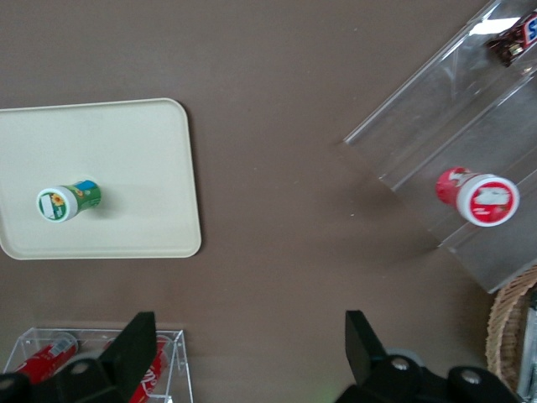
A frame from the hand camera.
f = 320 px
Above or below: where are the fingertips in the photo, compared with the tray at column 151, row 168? The fingertips appear below the tray at column 151, row 168 in the photo.
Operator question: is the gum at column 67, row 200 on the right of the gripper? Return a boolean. false
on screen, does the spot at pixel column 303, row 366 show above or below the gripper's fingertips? The spot at pixel column 303, row 366 appears below the gripper's fingertips in the camera image.
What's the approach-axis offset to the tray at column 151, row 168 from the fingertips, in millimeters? 393 millimeters or so.
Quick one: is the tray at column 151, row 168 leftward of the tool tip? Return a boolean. true
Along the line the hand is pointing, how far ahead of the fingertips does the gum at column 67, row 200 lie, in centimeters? 32.5 centimeters.
